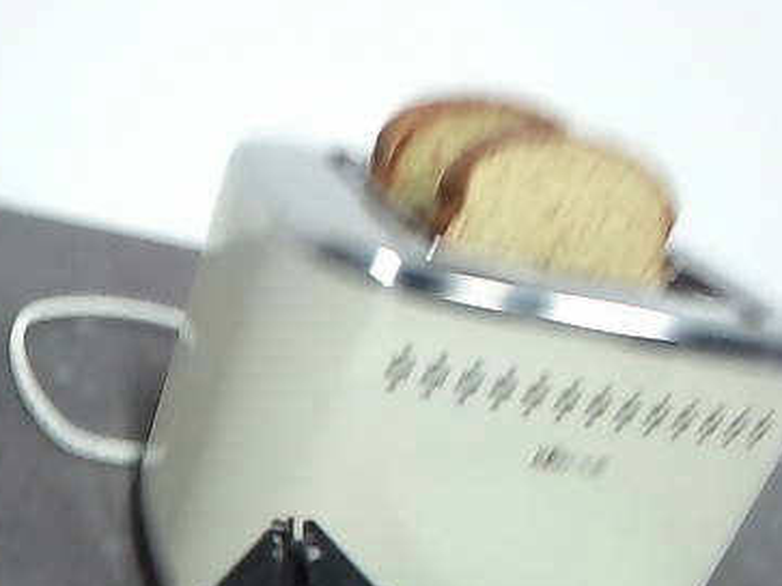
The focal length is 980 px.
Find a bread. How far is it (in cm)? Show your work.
Position in the image: (559, 203)
Opposite edges: (444, 174), (668, 230)
Span in the image = sqrt((668 - 444)**2 + (230 - 174)**2) = 231 px
Physical span ~ 9.3 cm
Depth = focal length * physical span / span in the image = 980 * 9.3 / 231 = 39.5 cm
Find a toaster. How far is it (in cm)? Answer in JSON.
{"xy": [533, 451], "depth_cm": 35.5}
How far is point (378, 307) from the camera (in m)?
0.32
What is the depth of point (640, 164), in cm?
38.0
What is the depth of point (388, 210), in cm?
37.2
